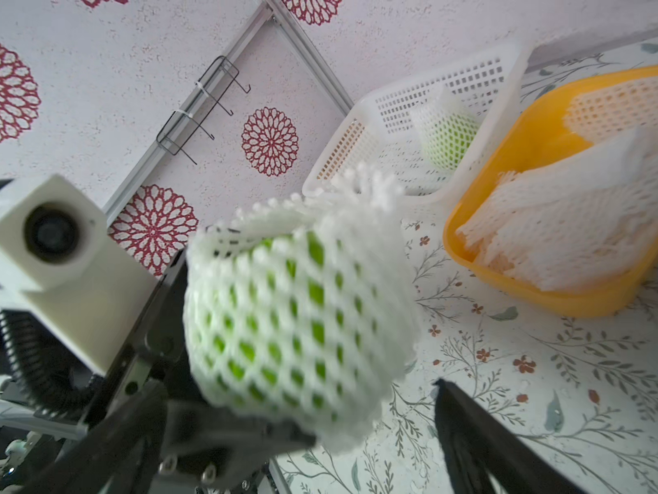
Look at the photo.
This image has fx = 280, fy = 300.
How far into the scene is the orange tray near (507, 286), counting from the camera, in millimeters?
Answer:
Close to 285 mm.
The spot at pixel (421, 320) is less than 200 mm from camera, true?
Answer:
no
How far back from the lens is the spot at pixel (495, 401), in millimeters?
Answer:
I'd estimate 292 mm.
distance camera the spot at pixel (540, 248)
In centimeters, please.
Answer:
Estimated at 27.6 cm.
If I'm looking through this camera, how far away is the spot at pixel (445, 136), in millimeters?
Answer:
421 mm or so.
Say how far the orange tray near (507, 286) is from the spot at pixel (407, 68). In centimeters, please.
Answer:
Looks like 56.7 cm.
